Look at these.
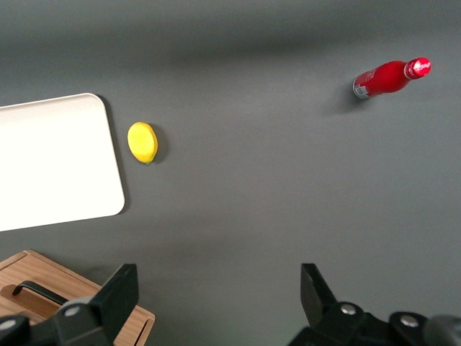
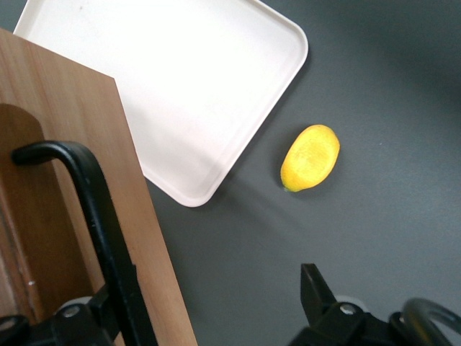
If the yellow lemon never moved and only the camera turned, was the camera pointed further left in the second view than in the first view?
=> yes
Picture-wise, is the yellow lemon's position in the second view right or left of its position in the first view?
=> right
